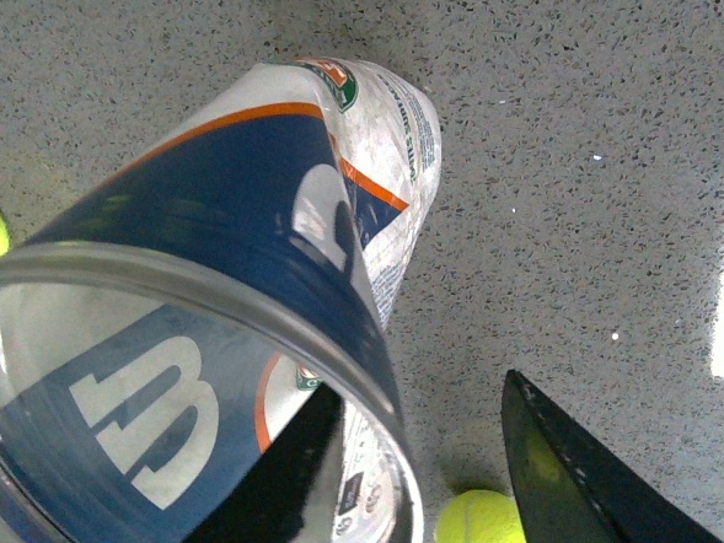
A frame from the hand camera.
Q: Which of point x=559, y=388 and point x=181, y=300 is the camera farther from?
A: Point x=559, y=388
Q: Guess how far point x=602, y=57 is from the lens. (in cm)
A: 21.6 centimeters
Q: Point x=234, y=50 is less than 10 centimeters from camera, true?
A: No
